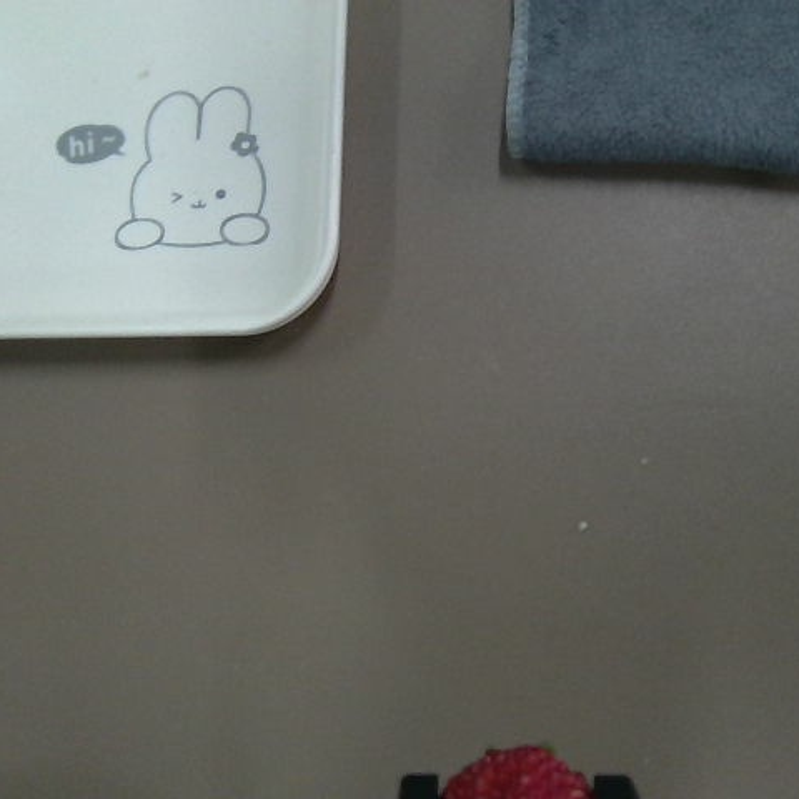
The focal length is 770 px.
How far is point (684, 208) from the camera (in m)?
0.259
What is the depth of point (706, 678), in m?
0.235
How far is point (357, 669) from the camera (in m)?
0.252
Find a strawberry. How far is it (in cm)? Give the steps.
Position in the image: (523, 773)
Endpoints: (460, 772), (578, 772)
Size in pixels = 578 − 460 = 118 px
Actual size ≈ 2.3 cm
Depth = focal length × actual size ÷ size in pixels = 770 × 2.3 ÷ 118 = 15.0 cm
